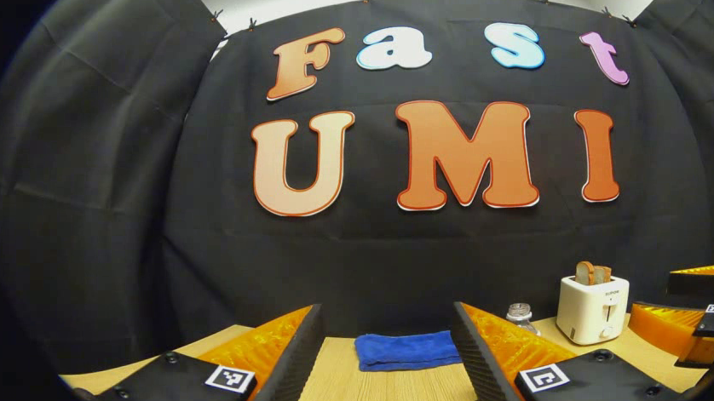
How far is point (484, 14) from me, looking through this camera? [cm] Return JSON. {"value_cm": 70}
Depth of point (503, 103) from the viewer? [cm] Return JSON. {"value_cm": 62}
Give me the range from the camera to point (487, 48). [cm] Return JSON. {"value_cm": 67}
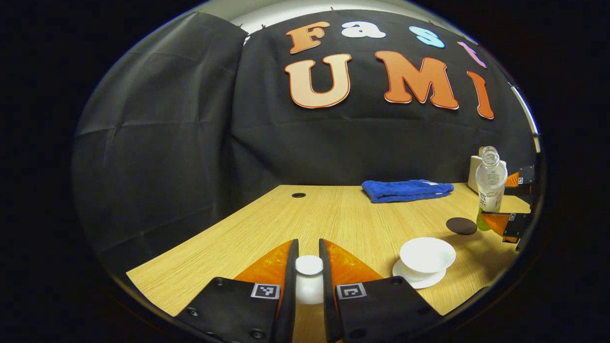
How far is point (304, 88) from me, looking through this camera? [cm] Return JSON. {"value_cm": 64}
Depth of point (252, 273) from the viewer? [cm] Return JSON. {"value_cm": 8}
Give me the range from the camera to point (238, 229). [cm] Return JSON. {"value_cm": 36}
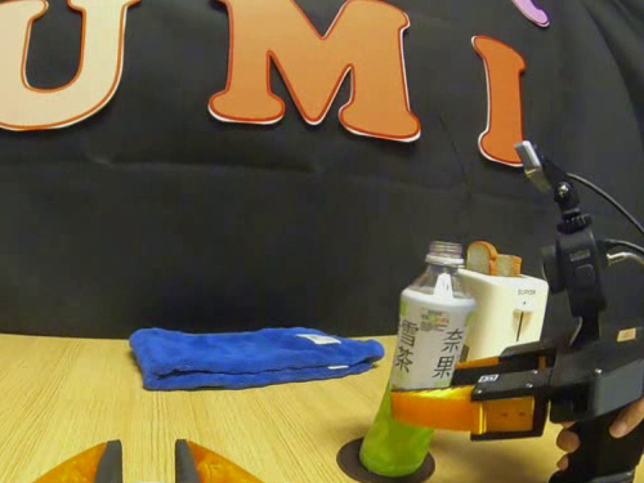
How far is point (433, 62) from me, looking through this camera? [cm] Return JSON. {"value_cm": 70}
Depth of point (487, 210) from the viewer? [cm] Return JSON. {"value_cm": 77}
Give me the range from the camera to point (4, 61). [cm] Return JSON. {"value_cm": 49}
